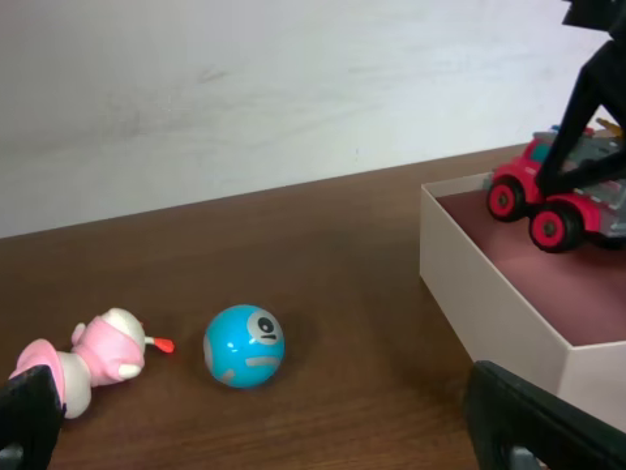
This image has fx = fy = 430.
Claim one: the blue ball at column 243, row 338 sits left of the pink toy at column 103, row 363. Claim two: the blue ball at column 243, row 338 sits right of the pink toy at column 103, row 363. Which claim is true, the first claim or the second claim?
The second claim.
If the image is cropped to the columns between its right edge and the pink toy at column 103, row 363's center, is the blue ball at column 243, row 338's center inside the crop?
Yes.
